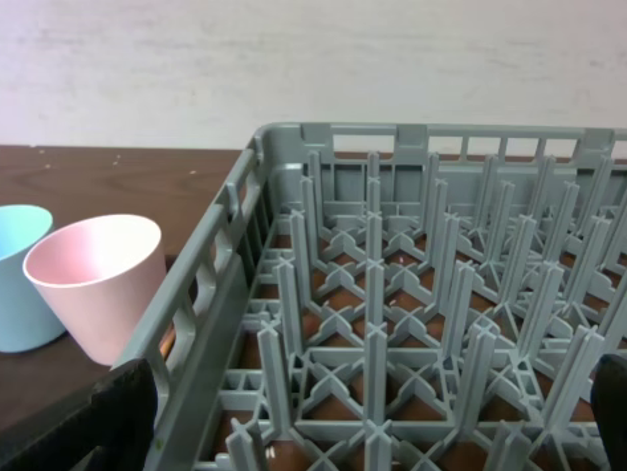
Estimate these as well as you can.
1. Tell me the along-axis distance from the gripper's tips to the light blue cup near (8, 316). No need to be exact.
Roughly 0.16 metres.
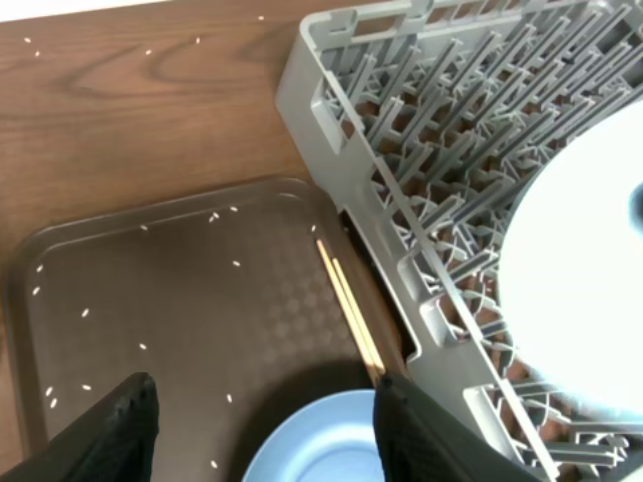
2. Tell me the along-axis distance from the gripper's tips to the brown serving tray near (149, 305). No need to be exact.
Roughly 0.24 metres.
